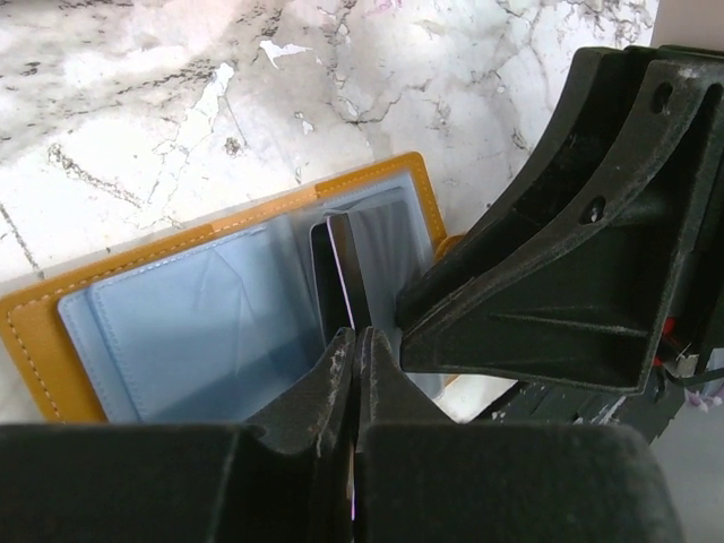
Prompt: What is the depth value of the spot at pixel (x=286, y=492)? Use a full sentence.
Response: The z-distance from the camera to the spot at pixel (x=286, y=492) is 0.046 m.

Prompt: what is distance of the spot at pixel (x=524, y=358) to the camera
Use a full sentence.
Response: The spot at pixel (x=524, y=358) sits 0.170 m from the camera.

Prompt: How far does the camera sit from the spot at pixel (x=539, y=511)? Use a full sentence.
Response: The distance between the lens and the spot at pixel (x=539, y=511) is 0.029 m.

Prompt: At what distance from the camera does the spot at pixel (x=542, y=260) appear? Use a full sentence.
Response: The distance between the camera and the spot at pixel (x=542, y=260) comes out to 0.148 m.

